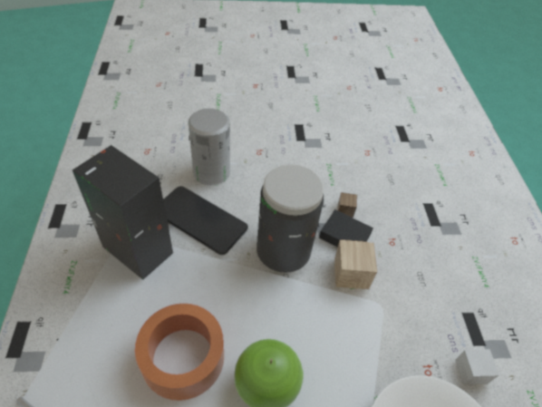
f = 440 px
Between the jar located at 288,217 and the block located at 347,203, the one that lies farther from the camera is the block.
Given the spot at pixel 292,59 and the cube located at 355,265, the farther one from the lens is the spot at pixel 292,59.
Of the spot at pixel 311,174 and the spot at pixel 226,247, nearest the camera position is the spot at pixel 311,174.
